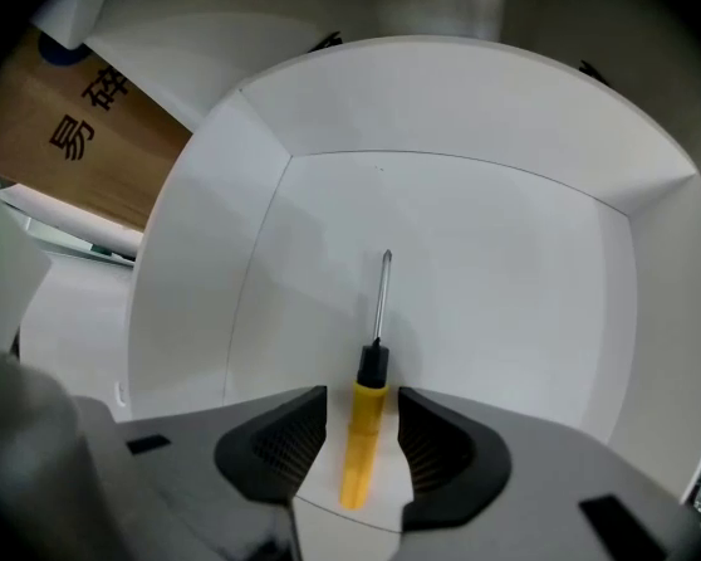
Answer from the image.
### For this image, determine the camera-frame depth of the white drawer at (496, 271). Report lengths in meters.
About 0.09 meters

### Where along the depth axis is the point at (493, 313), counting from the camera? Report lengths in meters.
About 0.09 meters

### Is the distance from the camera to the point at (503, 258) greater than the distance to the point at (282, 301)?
Nope

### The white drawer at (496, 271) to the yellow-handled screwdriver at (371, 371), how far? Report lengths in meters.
About 0.09 meters

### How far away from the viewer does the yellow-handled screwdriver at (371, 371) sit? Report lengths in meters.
About 0.10 meters

